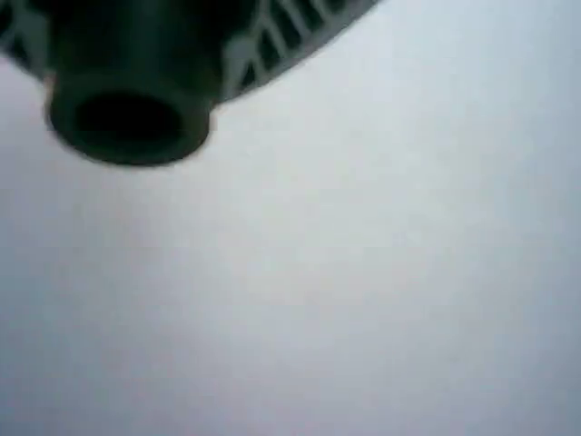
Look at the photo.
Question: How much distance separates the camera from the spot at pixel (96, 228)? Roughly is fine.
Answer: The z-distance from the camera to the spot at pixel (96, 228) is 17 centimetres.

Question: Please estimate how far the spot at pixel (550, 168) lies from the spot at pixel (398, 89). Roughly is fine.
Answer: The direct distance between the spot at pixel (550, 168) and the spot at pixel (398, 89) works out to 8 centimetres.

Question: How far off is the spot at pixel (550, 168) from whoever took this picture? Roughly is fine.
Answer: Relative to the camera, the spot at pixel (550, 168) sits at a depth of 18 centimetres.

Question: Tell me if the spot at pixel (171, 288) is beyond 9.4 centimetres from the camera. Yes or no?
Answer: yes

